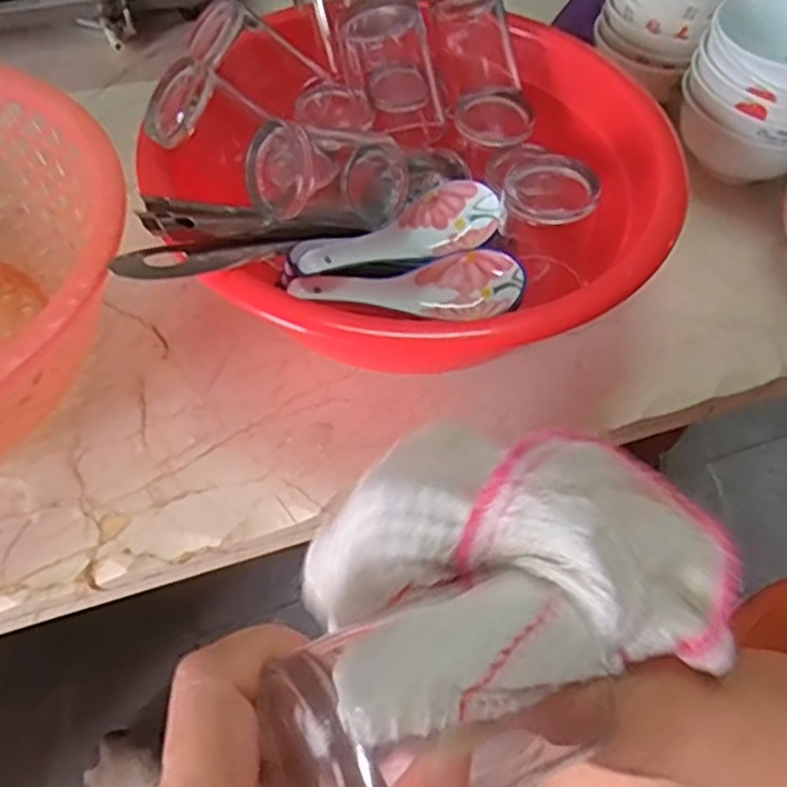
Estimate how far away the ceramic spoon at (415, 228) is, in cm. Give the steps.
Edges: (290, 261), (502, 204)
Actual size across the view ≈ 12.4 cm
Apparent size = √((502 - 290)² + (261 - 204)²) = 220 px
Focal length ≈ 750 px
Distance = focal length × actual size / apparent size = 750 × 12.4 / 220 = 42.3 cm
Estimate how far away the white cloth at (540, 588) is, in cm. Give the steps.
Edges: (303, 583), (739, 583)
Actual size across the view ≈ 12.5 cm
Apparent size = 739 - 303 = 436 px
Distance = focal length × actual size / apparent size = 750 × 12.5 / 436 = 21.5 cm
